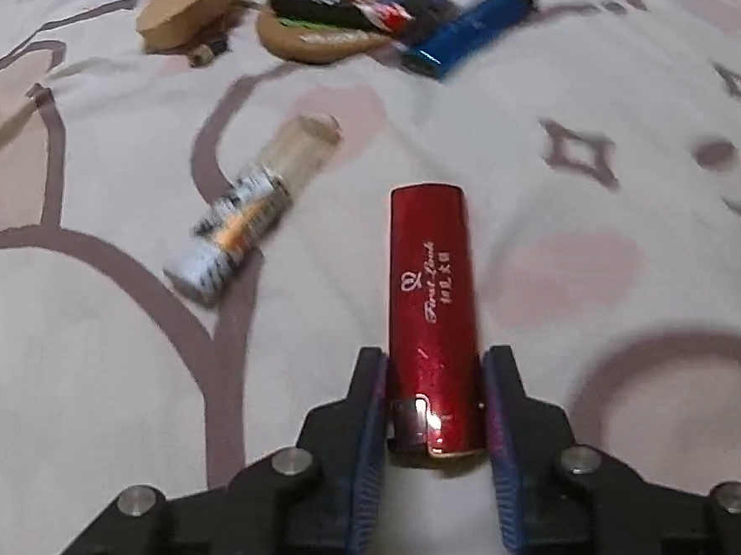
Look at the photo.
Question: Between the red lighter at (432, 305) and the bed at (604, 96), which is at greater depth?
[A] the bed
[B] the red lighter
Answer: [A] the bed

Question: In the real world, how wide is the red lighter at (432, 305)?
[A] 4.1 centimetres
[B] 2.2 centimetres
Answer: [B] 2.2 centimetres

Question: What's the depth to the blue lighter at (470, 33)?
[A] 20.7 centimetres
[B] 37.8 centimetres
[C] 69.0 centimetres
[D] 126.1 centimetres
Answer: [A] 20.7 centimetres

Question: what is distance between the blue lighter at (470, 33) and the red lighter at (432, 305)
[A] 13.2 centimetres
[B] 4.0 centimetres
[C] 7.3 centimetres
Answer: [A] 13.2 centimetres

